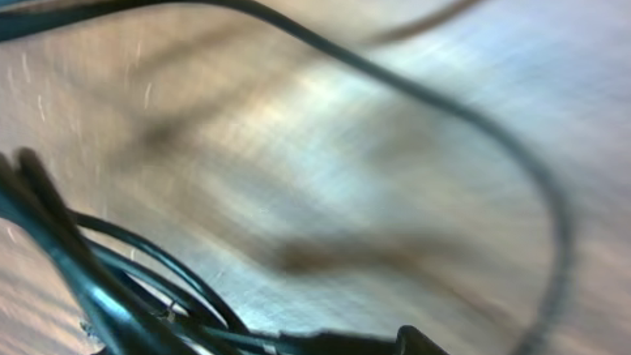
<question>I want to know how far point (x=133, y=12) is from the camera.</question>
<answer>Roughly 169 mm from the viewpoint.</answer>
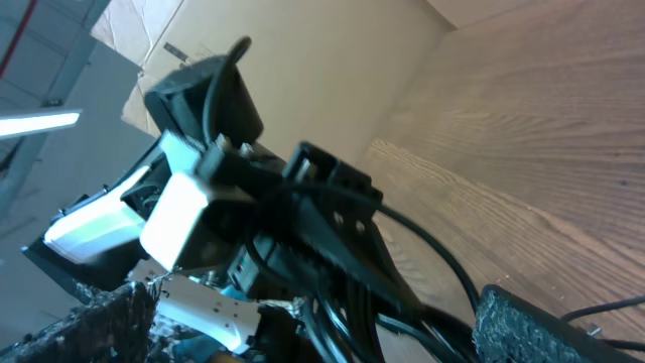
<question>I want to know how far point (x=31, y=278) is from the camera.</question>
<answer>Roughly 3315 mm from the viewpoint.</answer>
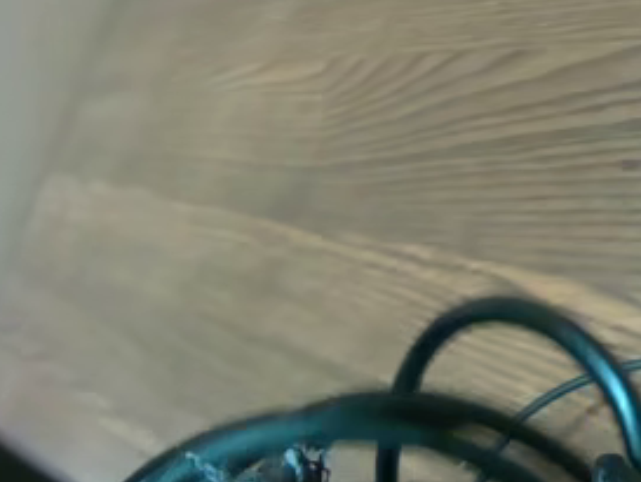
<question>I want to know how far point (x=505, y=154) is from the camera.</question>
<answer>Roughly 383 mm from the viewpoint.</answer>
